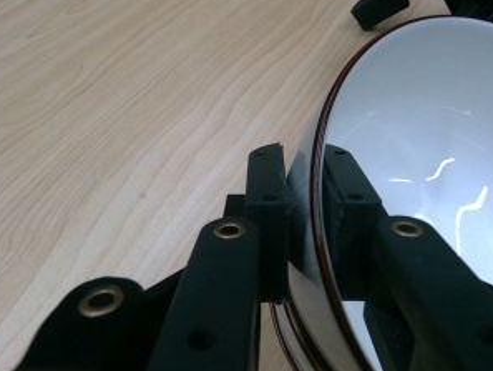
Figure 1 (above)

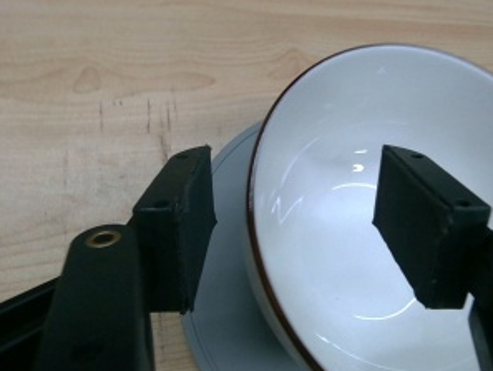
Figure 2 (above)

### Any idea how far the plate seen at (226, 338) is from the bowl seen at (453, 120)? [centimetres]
12.1 cm

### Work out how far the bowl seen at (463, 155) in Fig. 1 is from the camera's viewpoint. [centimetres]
16.4 cm

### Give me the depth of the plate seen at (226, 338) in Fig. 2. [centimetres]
13.9 cm

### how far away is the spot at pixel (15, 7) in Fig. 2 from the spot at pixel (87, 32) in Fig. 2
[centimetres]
3.5 cm

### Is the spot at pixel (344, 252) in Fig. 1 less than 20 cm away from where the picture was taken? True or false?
true

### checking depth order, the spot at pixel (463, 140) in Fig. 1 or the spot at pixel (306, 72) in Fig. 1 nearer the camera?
the spot at pixel (463, 140) in Fig. 1

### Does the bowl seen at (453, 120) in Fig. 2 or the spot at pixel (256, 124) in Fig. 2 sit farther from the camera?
the spot at pixel (256, 124) in Fig. 2

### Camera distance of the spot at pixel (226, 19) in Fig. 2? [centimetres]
20.3 cm

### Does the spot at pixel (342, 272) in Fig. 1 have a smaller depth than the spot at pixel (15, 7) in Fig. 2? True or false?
true

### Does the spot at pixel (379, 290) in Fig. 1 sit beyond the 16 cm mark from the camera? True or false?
false

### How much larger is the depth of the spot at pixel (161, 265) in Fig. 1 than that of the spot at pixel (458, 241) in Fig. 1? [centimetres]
4.3 cm

